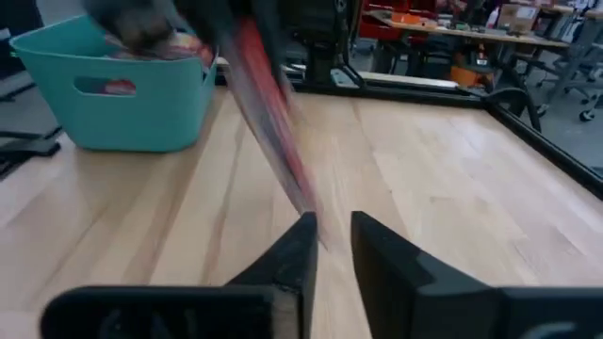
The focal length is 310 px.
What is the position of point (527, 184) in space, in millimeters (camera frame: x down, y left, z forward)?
(18, -308, 416)

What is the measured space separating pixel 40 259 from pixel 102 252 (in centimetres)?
4.2

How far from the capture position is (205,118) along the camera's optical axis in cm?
46.5

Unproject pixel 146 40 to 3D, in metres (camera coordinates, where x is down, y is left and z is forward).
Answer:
(-0.092, 0.110, 0.213)

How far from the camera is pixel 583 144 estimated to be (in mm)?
2564

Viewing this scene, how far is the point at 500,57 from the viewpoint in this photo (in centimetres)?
295.2

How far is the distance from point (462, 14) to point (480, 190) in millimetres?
3143

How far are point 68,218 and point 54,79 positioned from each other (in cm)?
13.8

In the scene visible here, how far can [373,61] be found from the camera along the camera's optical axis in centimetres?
303.7

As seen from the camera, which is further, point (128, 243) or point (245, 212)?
point (245, 212)

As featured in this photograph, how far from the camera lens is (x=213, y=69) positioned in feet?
1.48

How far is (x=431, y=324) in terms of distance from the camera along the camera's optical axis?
52 mm

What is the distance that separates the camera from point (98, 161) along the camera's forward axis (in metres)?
0.35

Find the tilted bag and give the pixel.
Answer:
(273, 122)

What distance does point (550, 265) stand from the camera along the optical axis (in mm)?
295

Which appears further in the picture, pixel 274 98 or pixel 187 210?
pixel 187 210

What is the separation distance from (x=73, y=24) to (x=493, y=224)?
570mm

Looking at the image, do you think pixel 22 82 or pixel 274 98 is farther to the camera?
pixel 22 82
